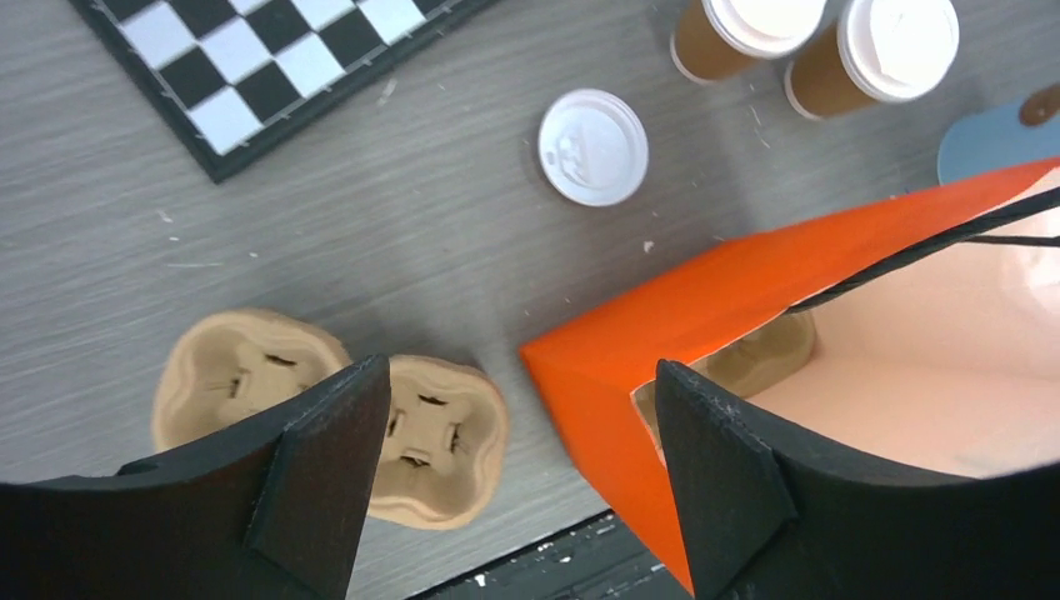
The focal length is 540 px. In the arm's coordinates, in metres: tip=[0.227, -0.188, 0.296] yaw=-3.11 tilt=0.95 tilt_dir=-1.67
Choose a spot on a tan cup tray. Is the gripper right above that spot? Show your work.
Tan cup tray: at (421, 480)
Where the gripper would land: (460, 348)
Gap right in the picture: about -0.029 m
Gap up in the picture: about -0.090 m
Picture right, in the arm's axes = (cos(yaw), sin(yaw)) = (cos(-3.11), sin(-3.11)) = (-1.000, -0.032)
Picture up, in the arm's axes = (-sin(yaw), cos(yaw)) = (0.032, -1.000)
Move = gap right * picture right + gap up * picture up = -0.029 * (-1.000, -0.032) + (-0.090) * (0.032, -1.000) = (0.026, 0.091) m
Goal = tip + move = (0.227, -0.188) + (0.026, 0.091) = (0.253, -0.097) m
Distance to move = sqrt(0.026^2 + 0.091^2) = 0.095 m
Lined up (within 0.02 m)? 0.095 >= 0.02, so no
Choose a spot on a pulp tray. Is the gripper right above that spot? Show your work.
Pulp tray: at (754, 360)
Where the gripper would land: (460, 348)
Gap right in the picture: about 0.227 m
Gap up in the picture: about -0.009 m
Picture right, in the arm's axes = (cos(yaw), sin(yaw)) = (cos(-3.11), sin(-3.11)) = (-1.000, -0.032)
Picture up, in the arm's axes = (-sin(yaw), cos(yaw)) = (0.032, -1.000)
Move = gap right * picture right + gap up * picture up = 0.227 * (-1.000, -0.032) + (-0.009) * (0.032, -1.000) = (-0.227, 0.002) m
Goal = tip + move = (0.227, -0.188) + (-0.227, 0.002) = (0.000, -0.186) m
Distance to move = sqrt((-0.227)^2 + 0.002^2) = 0.227 m
Lined up (within 0.02 m)? 0.227 >= 0.02, so no
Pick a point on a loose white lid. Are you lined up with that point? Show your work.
Loose white lid: at (593, 145)
Where the gripper would land: (460, 348)
Gap right in the picture: about 0.104 m
Gap up in the picture: about 0.164 m
Picture right, in the arm's axes = (cos(yaw), sin(yaw)) = (cos(-3.11), sin(-3.11)) = (-1.000, -0.032)
Picture up, in the arm's axes = (-sin(yaw), cos(yaw)) = (0.032, -1.000)
Move = gap right * picture right + gap up * picture up = 0.104 * (-1.000, -0.032) + 0.164 * (0.032, -1.000) = (-0.099, -0.167) m
Goal = tip + move = (0.227, -0.188) + (-0.099, -0.167) = (0.128, -0.355) m
Distance to move = sqrt((-0.099)^2 + (-0.167)^2) = 0.194 m
Lined up (within 0.02 m)? 0.194 >= 0.02, so no
